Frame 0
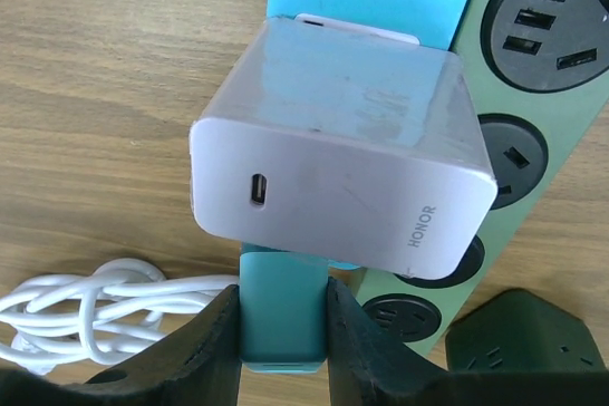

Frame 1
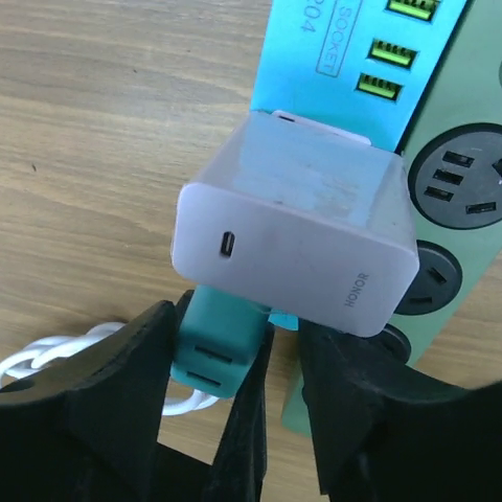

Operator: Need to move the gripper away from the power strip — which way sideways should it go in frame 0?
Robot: Left
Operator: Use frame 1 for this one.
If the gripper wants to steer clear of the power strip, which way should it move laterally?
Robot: Left
